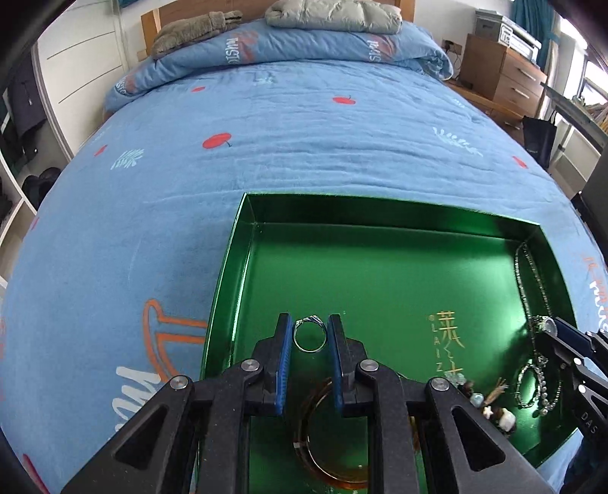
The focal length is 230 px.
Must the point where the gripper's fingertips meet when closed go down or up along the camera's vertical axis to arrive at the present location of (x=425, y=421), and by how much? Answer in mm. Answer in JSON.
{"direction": "down", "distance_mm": 17}

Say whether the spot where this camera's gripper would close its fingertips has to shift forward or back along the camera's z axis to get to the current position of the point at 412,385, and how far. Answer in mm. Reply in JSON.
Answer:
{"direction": "back", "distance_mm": 63}

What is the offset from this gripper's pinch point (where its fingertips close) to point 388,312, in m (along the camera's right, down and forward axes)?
(0.054, 0.001, 0.018)

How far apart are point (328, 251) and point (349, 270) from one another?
2.2 cm

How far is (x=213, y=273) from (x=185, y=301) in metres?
0.031

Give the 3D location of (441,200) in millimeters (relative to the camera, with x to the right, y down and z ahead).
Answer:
(145, -64, 221)

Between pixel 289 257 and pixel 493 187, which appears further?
pixel 493 187

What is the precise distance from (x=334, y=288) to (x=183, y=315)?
11.0 centimetres

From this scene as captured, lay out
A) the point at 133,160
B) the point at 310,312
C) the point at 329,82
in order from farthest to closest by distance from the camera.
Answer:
1. the point at 329,82
2. the point at 133,160
3. the point at 310,312

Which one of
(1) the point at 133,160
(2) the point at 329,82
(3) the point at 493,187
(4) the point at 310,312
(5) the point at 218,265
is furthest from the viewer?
(2) the point at 329,82

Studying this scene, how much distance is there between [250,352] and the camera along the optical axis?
0.134m

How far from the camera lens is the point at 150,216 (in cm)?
20.3

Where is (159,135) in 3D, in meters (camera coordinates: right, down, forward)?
(-0.274, -0.225, 0.319)

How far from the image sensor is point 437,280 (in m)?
0.161

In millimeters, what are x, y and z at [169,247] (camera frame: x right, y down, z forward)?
(-123, -10, 180)

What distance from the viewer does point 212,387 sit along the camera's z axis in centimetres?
6.5

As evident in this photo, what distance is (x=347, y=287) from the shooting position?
0.159 metres

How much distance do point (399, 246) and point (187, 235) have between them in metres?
0.180

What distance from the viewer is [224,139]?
28.1 cm

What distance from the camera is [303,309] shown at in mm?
151

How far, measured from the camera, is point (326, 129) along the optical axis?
293 mm

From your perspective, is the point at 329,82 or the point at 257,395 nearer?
the point at 257,395

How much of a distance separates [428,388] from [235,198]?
210 mm

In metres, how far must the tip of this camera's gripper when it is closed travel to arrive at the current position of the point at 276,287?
0.039

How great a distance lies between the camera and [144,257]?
17.5cm

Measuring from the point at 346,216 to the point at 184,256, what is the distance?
0.136 meters

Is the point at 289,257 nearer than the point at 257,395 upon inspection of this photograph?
No
